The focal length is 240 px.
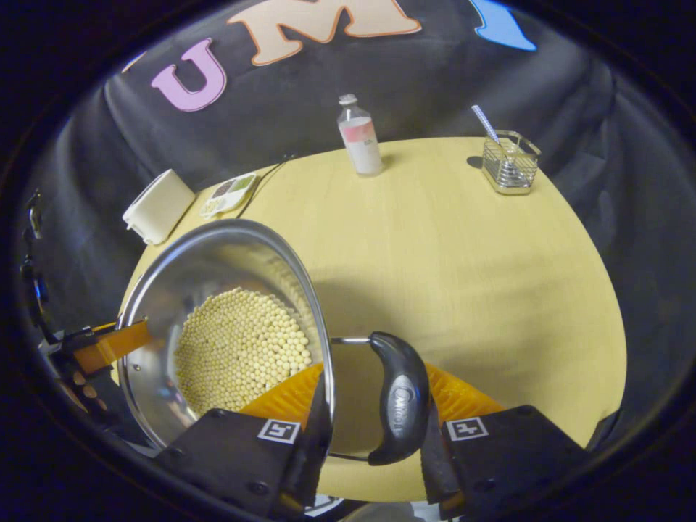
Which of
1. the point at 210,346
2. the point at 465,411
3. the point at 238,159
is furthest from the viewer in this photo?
the point at 238,159

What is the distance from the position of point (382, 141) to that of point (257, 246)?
51.3 centimetres

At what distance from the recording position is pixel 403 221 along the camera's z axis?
348 millimetres

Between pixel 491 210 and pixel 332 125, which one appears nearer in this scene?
pixel 491 210

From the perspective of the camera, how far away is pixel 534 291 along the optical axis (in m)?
0.23

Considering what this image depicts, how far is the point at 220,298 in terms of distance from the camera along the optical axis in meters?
0.23

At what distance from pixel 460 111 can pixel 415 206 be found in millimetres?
351

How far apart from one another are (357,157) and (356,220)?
148mm

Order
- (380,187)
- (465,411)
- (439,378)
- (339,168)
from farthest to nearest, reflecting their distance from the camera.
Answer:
1. (339,168)
2. (380,187)
3. (439,378)
4. (465,411)

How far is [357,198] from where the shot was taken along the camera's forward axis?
1.336ft

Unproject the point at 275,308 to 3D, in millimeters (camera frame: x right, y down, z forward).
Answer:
(-68, 49, 204)

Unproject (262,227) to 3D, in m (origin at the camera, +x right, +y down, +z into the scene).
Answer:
(-0.063, -0.028, 0.162)

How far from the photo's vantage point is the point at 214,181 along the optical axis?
0.67m

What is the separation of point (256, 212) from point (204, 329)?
333 millimetres

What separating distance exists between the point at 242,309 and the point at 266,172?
0.52 metres

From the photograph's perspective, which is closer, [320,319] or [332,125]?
[320,319]

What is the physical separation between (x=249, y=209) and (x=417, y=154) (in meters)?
0.40

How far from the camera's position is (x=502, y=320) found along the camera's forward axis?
0.728 ft

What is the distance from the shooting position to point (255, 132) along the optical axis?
1.687 feet

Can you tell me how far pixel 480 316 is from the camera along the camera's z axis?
23.4 cm

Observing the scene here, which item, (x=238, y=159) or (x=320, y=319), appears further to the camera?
(x=238, y=159)

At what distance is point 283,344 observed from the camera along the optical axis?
7.14 inches

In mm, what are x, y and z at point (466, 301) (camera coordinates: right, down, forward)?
(142, 55, 250)
